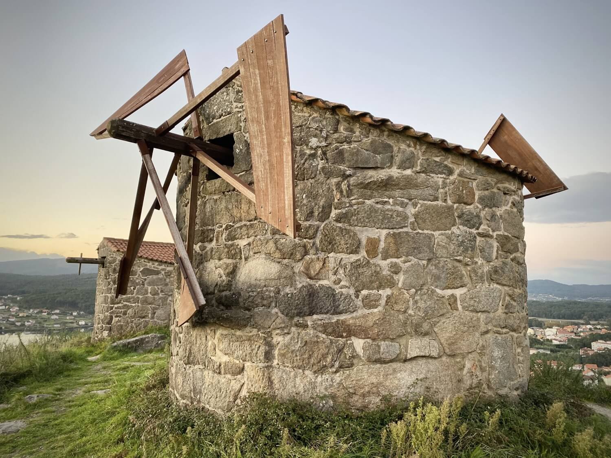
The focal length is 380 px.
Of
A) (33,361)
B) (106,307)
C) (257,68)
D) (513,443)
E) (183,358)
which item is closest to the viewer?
(257,68)

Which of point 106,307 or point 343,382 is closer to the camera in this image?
point 343,382

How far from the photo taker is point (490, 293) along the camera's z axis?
3.98m

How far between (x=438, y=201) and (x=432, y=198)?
69 mm

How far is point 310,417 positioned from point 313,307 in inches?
36.1

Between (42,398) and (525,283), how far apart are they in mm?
6667

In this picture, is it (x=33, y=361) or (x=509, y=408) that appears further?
(x=33, y=361)

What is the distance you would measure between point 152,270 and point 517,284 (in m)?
9.86

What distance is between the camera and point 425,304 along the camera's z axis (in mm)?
3646

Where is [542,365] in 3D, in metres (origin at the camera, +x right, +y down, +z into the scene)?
(3.67, 2.11, 5.93)

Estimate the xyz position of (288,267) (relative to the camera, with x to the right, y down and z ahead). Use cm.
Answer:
(-16, 36, 356)

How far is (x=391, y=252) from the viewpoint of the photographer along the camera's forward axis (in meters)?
3.62

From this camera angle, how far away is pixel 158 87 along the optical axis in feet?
12.8

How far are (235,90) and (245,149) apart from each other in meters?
0.69

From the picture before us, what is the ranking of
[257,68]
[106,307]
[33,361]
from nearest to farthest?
1. [257,68]
2. [33,361]
3. [106,307]

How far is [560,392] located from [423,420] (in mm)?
2713

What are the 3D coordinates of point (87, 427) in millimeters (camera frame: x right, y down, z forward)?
(-2453, 2235, 4316)

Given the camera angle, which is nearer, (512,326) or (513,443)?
(513,443)

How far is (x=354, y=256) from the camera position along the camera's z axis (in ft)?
11.7

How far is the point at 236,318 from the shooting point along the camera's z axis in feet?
12.0

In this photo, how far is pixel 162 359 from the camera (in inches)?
301

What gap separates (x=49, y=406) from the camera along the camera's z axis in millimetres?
5219

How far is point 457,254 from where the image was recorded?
3.85 meters
